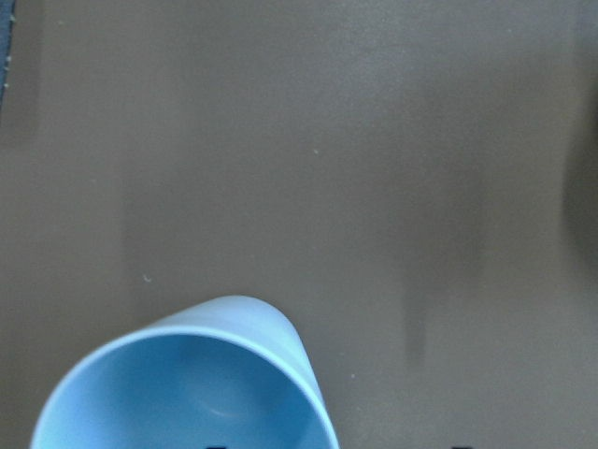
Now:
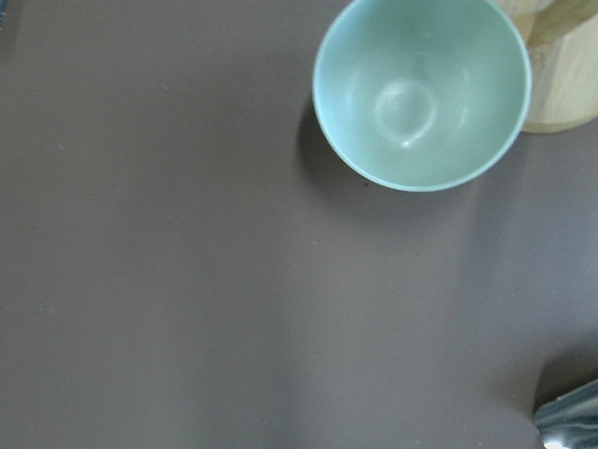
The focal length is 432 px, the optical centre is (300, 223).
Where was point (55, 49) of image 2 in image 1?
[116, 115]
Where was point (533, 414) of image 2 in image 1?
out of view
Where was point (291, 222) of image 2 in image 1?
[564, 362]
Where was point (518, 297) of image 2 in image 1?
out of view
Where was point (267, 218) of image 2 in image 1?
[522, 361]
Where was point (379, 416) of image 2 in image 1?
out of view
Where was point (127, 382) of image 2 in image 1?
out of view
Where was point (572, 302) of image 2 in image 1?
out of view
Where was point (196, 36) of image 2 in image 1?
[361, 60]
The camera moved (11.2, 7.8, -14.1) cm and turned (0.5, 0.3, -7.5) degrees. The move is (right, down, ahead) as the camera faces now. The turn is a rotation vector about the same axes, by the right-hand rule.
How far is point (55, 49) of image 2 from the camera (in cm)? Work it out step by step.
Same point in image 1: (116, 115)
Lens distortion: small
Without the rotation = (116, 115) rotated by (-0.5, -0.3, 7.5) degrees = (129, 96)
Disparity in x = 129 - 55 = 74 px
Pixels from centre = 129 - 300 = -171 px
Depth = (focal length · move right - pixels from centre · move ahead) / disparity = (432 · 11.2 - (-171) · (-14.1)) / 74 = (4838.4 - 2411.1) / 74 = 2427.3 / 74 = 32.8 cm
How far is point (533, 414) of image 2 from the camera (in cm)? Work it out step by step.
Same point in image 1: out of view, so can't triangulate
Depth ≈ 33.0 cm
